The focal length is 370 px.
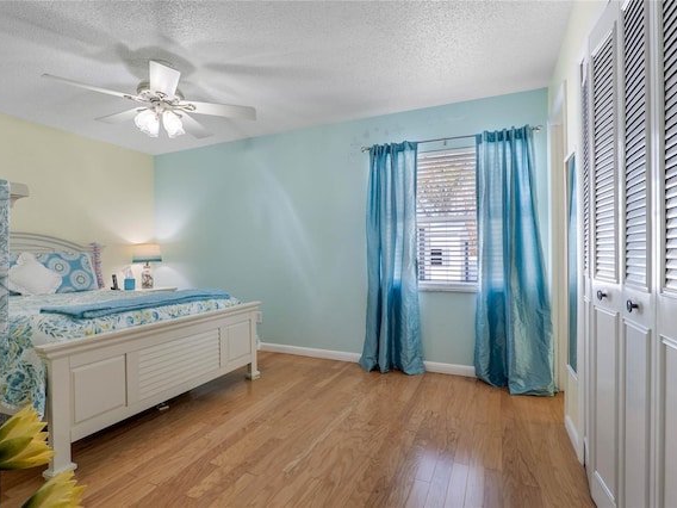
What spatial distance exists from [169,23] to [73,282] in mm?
2706

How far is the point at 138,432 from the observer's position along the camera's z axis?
229cm

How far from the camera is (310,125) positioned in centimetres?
395

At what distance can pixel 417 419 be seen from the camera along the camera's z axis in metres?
2.47

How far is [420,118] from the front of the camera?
3507mm

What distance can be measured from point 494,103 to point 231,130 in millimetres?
2638

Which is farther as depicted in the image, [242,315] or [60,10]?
[242,315]

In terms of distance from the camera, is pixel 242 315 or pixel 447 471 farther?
pixel 242 315

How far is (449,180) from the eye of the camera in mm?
3418

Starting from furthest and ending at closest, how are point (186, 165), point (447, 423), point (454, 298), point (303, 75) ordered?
point (186, 165), point (454, 298), point (303, 75), point (447, 423)

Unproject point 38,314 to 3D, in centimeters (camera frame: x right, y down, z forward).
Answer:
(-178, 36, 216)

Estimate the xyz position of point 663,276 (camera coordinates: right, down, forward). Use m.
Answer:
(0.87, 0.06, 1.01)

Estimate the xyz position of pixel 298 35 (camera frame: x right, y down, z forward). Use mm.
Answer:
(-251, -1363, 2298)

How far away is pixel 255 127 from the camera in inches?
155

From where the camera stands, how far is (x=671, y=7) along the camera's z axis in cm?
93

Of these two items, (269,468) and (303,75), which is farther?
(303,75)

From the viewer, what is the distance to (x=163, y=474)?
72.7 inches

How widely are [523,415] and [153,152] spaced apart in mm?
4943

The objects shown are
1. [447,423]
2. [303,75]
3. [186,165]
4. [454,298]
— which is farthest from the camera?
[186,165]

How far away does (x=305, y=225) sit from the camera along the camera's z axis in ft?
13.1

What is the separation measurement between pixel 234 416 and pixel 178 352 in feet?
1.91

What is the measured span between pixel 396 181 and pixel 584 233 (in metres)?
1.84

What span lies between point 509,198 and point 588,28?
4.77 ft
